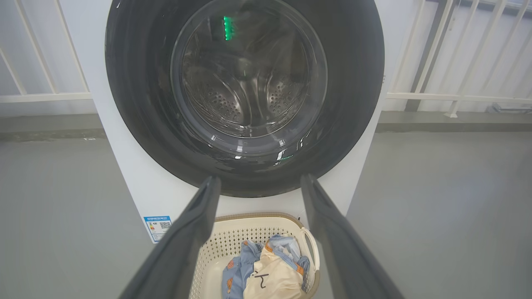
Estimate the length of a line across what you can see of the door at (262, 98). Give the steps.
Actual size ≈ 45.9 cm
Opposite edges: (114, 98), (377, 98)
Size in the image = 377 - 114 = 263 px
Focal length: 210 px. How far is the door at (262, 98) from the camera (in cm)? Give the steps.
Distance from the camera = focal length · actual size / size in the image = 210 · 45.9 / 263 = 36.7 cm
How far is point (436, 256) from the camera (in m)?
0.564
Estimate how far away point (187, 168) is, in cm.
43.1
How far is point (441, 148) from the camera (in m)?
1.133
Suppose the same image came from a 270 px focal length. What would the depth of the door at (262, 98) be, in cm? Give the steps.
Distance from the camera = focal length · actual size / size in the image = 270 · 45.9 / 263 = 47.1 cm
